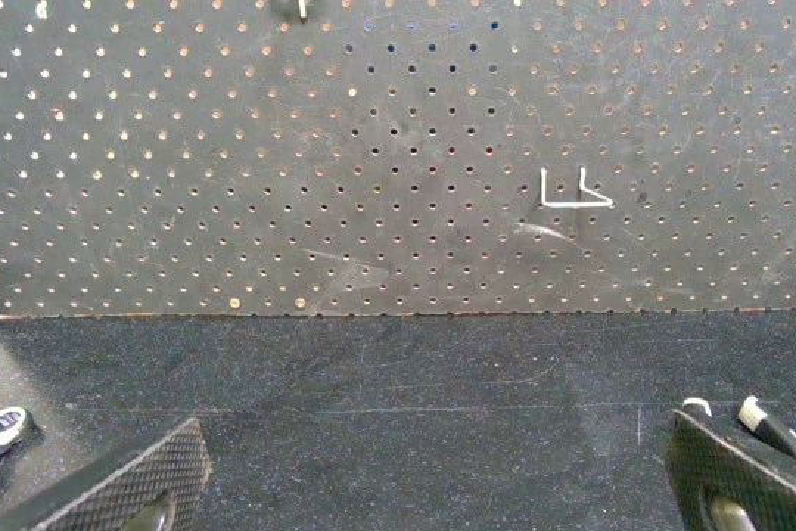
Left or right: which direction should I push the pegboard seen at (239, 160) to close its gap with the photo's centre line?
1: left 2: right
2
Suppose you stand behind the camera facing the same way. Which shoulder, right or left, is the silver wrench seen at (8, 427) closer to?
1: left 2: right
1
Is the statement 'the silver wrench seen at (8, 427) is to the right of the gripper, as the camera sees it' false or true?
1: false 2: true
1
